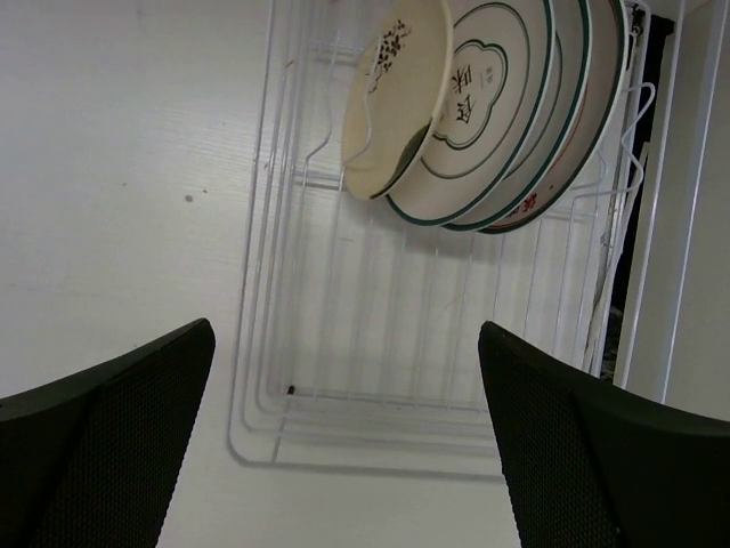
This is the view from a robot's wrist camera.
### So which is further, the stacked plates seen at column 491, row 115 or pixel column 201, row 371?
the stacked plates seen at column 491, row 115

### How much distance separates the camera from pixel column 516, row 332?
approximately 42.8 centimeters

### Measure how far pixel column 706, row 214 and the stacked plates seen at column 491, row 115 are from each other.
approximately 23.4 centimeters

